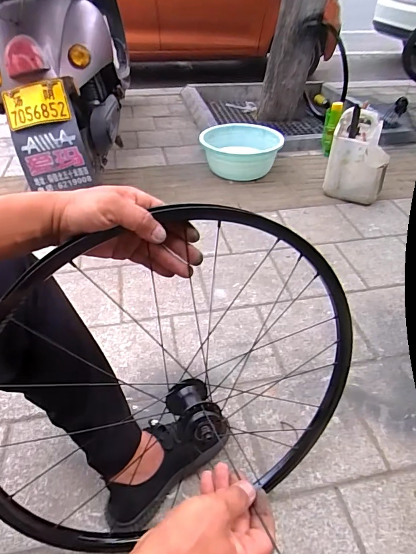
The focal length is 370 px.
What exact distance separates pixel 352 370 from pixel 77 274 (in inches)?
32.39

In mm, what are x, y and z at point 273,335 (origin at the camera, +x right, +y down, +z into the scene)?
(172, 153, 965)

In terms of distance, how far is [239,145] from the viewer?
1.646 metres

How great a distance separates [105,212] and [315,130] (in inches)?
81.98

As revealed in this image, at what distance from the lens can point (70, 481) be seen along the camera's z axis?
2.298ft

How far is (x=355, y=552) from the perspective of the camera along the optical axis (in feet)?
2.042

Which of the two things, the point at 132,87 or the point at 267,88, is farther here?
the point at 132,87

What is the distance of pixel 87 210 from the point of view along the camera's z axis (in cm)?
37.8

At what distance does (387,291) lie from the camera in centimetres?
108.4

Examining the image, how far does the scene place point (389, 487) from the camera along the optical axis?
27.44 inches

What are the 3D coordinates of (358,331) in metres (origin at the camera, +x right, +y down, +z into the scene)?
(0.402, 0.145, 0.983)

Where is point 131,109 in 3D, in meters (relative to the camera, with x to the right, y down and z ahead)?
(-0.481, -1.056, 2.328)

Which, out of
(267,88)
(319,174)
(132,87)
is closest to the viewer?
(319,174)

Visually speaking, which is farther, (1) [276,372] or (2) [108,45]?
(2) [108,45]

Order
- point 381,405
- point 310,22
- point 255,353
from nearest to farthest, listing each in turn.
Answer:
1. point 381,405
2. point 255,353
3. point 310,22

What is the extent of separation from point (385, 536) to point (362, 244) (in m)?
0.871

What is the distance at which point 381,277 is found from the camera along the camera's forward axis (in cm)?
112.8

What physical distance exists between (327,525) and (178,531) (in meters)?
0.466

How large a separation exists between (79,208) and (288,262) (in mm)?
905

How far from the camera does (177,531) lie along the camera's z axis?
12.39 inches

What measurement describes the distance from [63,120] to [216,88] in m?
1.639

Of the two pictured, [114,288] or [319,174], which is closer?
[114,288]

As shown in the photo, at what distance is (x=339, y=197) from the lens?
145.5 centimetres
